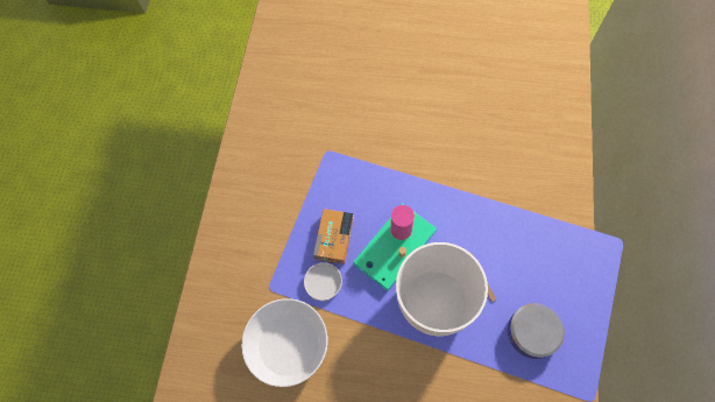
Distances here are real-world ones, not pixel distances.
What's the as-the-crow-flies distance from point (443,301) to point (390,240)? 13.5 centimetres
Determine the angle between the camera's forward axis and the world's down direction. 22°
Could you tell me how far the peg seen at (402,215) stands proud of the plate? 7.0 centimetres
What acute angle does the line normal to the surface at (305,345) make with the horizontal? 90°
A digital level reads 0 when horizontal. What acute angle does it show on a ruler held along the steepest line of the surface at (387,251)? 0°
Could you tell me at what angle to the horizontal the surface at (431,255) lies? 84°
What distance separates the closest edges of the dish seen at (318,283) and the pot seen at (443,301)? 10.1 centimetres
